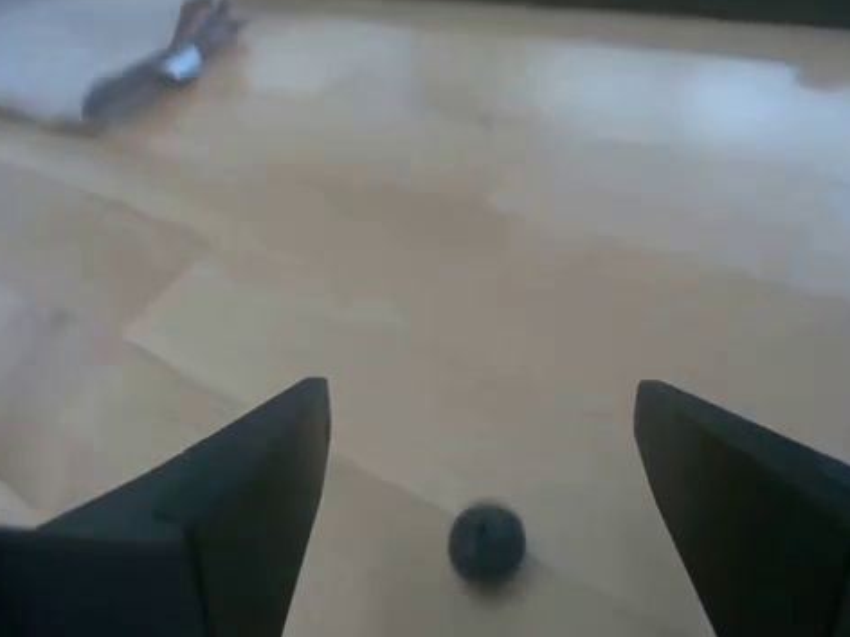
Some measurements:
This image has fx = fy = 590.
- How much distance separates the camera from the small dark berry? (in cm) A rough figure will do. Tell me briefly.
- 13 cm.
